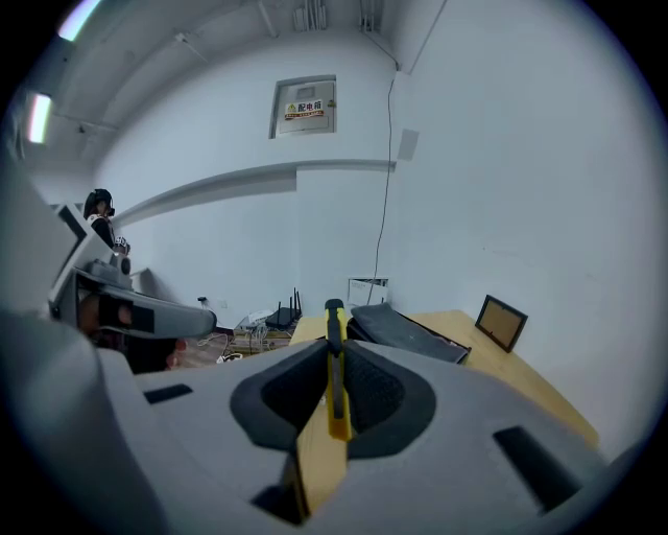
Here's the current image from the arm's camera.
Question: Of the surface at (x=254, y=144) and the surface at (x=227, y=285), is the latter farther from the camera? (yes/no)
Answer: yes

Question: Need the farther of the surface at (x=371, y=321) and the surface at (x=367, y=142) from the camera.
Answer: the surface at (x=367, y=142)

Question: In three-dimensional space, how far apart are the surface at (x=367, y=142) and the surface at (x=424, y=316)? Round it. Say it as you would aloud.
Answer: forty inches

Question: For the log: distance between the surface at (x=342, y=228) and the surface at (x=254, y=144)? Round it. Say it as you would aloud.
Answer: thirty-four inches

